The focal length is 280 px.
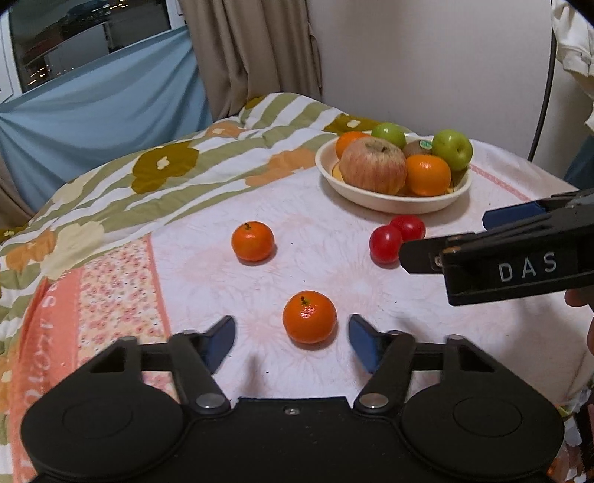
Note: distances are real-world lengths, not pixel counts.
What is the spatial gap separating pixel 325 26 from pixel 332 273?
143.7 cm

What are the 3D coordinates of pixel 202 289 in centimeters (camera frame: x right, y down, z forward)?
(-8.1, 2.9, 24.1)

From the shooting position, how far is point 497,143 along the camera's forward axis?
2.346ft

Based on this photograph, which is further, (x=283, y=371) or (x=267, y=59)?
(x=267, y=59)

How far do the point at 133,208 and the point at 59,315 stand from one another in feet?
1.806

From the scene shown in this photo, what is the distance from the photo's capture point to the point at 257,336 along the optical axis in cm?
20.2

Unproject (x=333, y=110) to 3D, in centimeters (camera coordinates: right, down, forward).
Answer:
(16.8, -61.0, 102.2)

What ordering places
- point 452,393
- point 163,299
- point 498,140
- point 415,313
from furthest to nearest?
point 498,140 → point 163,299 → point 415,313 → point 452,393

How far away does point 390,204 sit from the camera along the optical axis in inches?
10.06

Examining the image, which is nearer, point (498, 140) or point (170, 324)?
point (170, 324)

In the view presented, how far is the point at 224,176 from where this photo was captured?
76.6 centimetres

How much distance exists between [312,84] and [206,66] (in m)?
0.593

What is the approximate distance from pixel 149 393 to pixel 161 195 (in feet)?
2.593

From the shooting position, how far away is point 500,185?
312 millimetres

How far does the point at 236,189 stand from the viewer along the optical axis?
699mm

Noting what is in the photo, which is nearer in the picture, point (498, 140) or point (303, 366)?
point (303, 366)

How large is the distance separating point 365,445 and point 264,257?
216mm

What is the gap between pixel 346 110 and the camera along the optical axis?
1.307m

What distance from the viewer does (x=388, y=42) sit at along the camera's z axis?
841 millimetres

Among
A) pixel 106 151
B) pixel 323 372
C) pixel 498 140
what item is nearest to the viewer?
pixel 323 372

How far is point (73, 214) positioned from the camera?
739mm

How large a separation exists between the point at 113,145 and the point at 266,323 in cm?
142.8

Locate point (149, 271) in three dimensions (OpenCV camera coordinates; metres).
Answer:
(-0.151, 0.014, 0.266)
